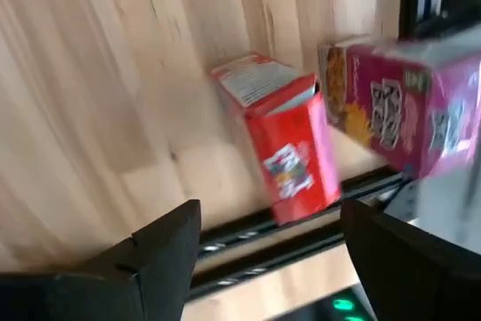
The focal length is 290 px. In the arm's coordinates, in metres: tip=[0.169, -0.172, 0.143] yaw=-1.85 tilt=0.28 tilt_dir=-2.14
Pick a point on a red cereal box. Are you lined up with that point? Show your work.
Red cereal box: at (272, 97)
Spot straight below the gripper: (211, 107)
Offset right in the image ≈ 0.010 m
Offset up in the image ≈ 0.034 m
Image right, in the arm's axes = (cos(yaw), sin(yaw)) = (cos(-1.85), sin(-1.85)) = (-0.276, -0.961)
Image up, in the arm's axes = (-sin(yaw), cos(yaw)) = (0.961, -0.276)
Move = offset right * image right + offset up * image up = 0.010 * (-0.276, -0.961) + 0.034 * (0.961, -0.276) = (0.030, -0.019) m
New position = tip + move = (0.169, -0.172) + (0.030, -0.019) = (0.199, -0.191) m
Distance to move = sqrt(0.030^2 + (-0.019)^2) = 0.036 m
Lined up (within 0.02 m)? 0.036 >= 0.02, so no
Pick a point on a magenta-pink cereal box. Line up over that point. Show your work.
Magenta-pink cereal box: at (406, 89)
Spot straight below the gripper: (211, 107)
Offset right in the image ≈ 0.098 m
Offset up in the image ≈ 0.030 m
Image right, in the arm's axes = (cos(yaw), sin(yaw)) = (cos(-1.85), sin(-1.85)) = (-0.276, -0.961)
Image up, in the arm's axes = (-sin(yaw), cos(yaw)) = (0.961, -0.276)
Move = offset right * image right + offset up * image up = 0.098 * (-0.276, -0.961) + 0.030 * (0.961, -0.276) = (0.002, -0.102) m
New position = tip + move = (0.169, -0.172) + (0.002, -0.102) = (0.171, -0.274) m
Distance to move = sqrt(0.002^2 + (-0.102)^2) = 0.102 m
Lined up before moving (within 0.02 m)? 0.102 >= 0.02, so no
